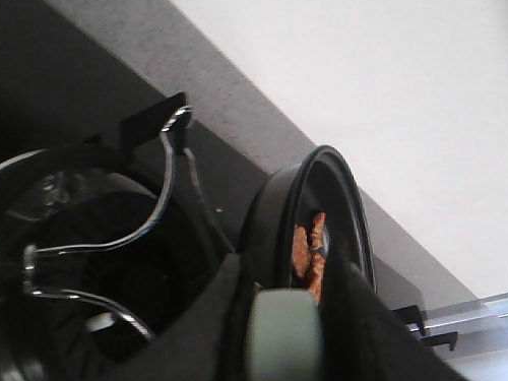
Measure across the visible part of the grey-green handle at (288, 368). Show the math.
Actual size ≈ 1.4 cm
Opposite edges: (246, 370), (321, 367)
Apparent size = √((321 - 246)² + (370 - 367)²) = 75 px
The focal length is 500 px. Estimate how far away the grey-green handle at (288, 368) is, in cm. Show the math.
Depth = focal length × actual size / apparent size = 500 × 1.4 / 75 = 9.3 cm
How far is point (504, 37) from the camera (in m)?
0.47
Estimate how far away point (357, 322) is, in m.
0.09
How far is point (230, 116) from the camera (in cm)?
46.1
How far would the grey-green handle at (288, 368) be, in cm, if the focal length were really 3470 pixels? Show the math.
Depth = focal length × actual size / apparent size = 3470 × 1.4 / 75 = 64.8 cm
